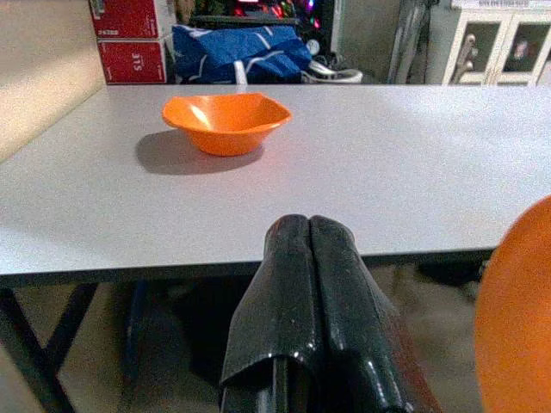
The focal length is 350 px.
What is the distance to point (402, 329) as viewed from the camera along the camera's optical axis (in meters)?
0.064

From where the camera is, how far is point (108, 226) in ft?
1.188

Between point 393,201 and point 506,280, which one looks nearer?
point 506,280

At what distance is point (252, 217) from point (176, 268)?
0.103m

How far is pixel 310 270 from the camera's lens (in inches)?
2.79

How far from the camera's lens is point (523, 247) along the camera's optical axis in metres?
0.281

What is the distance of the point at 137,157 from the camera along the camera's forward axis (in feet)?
1.653

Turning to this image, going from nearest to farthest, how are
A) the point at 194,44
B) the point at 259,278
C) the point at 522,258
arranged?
1. the point at 259,278
2. the point at 522,258
3. the point at 194,44

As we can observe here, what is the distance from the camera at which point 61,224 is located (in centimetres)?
36.3

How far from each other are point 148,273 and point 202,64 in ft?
2.363

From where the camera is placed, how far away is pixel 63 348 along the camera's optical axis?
0.477 m

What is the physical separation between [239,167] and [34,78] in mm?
402

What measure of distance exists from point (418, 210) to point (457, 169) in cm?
14.7

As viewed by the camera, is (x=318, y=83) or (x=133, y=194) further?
(x=318, y=83)

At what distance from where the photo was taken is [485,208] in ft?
1.344

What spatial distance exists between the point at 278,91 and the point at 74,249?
2.128 feet

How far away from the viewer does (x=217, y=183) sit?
447mm

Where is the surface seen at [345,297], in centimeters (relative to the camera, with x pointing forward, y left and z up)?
(6.3, -1.2, -1.7)

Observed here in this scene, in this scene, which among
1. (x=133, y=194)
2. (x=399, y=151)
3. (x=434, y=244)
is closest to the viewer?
(x=434, y=244)

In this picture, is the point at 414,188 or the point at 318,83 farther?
the point at 318,83

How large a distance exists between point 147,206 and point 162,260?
0.099 meters

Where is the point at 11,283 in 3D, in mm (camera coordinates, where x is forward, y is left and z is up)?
(305, 236, -68)

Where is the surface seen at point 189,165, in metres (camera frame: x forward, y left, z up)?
(0.487, 0.125, 0.056)
